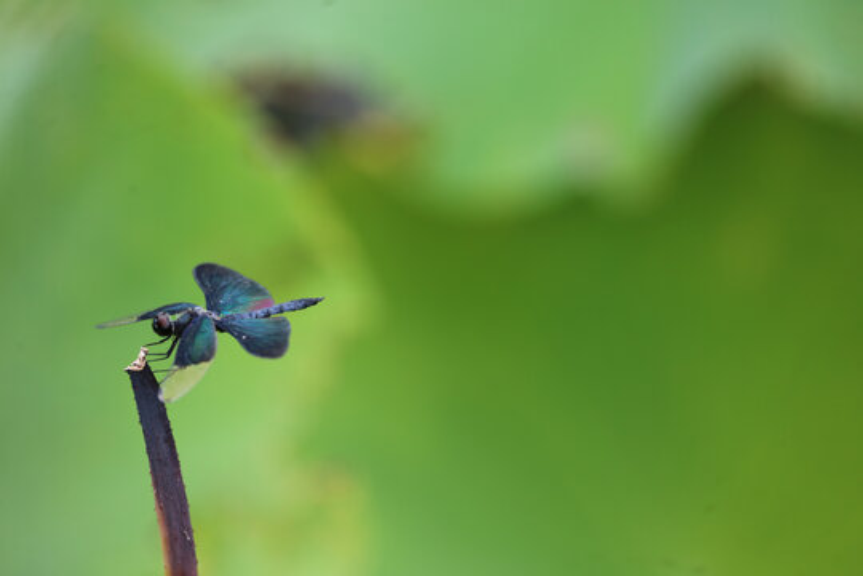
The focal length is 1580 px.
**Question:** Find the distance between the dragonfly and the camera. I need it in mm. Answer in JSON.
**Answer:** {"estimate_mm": 352}

